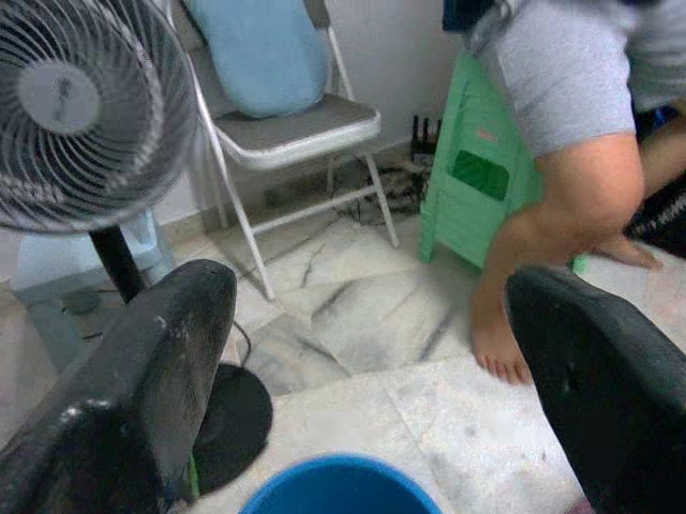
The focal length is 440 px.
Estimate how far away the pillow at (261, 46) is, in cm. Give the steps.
Real span ≈ 27.5 cm
Edge pixels: (215, 67), (312, 25)
Span in the image = √((312 - 215)² + (67 - 25)²) = 106 px
Depth = focal length × real span / span in the image = 440 × 27.5 / 106 = 114.2 cm
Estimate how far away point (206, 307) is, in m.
0.083
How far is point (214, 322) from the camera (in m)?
0.089
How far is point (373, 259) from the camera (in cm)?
123.8
